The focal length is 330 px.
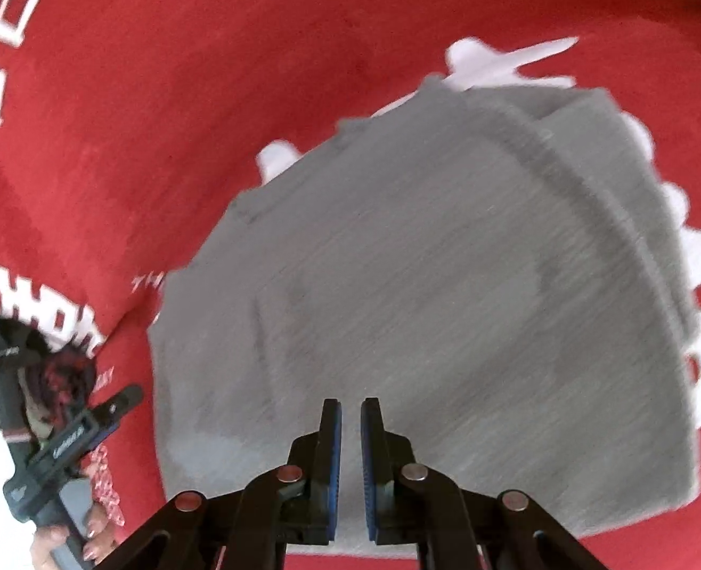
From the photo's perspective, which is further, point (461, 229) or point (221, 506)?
point (461, 229)

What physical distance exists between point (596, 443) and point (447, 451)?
73 mm

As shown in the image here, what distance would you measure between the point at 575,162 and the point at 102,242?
1.362ft

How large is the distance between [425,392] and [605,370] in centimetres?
8.9

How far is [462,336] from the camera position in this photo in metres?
0.151

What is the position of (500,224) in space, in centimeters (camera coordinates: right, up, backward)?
(7.6, 3.2, -15.2)

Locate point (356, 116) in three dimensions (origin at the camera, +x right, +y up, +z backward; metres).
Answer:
(0.004, 0.132, -0.232)

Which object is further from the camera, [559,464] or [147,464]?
[147,464]

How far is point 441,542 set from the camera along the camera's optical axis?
0.049 m

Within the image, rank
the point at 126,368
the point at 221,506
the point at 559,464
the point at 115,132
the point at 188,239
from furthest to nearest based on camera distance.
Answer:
the point at 126,368
the point at 188,239
the point at 115,132
the point at 559,464
the point at 221,506

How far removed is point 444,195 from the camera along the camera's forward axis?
0.173 metres

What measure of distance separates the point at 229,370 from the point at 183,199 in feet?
0.542

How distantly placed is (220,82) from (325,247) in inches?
5.82

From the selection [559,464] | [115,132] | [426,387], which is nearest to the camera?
[559,464]

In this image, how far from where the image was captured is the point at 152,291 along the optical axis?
38.2 centimetres

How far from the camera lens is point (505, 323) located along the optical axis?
0.140 meters

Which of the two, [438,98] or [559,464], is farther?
[438,98]

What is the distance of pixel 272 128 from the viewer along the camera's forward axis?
23.5 centimetres

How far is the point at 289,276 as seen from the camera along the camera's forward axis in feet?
0.739

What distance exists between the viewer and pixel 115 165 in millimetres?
219

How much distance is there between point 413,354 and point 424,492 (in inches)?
3.87

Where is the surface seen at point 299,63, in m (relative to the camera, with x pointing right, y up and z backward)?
(-0.035, 0.159, -0.193)

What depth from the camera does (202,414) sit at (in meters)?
0.240
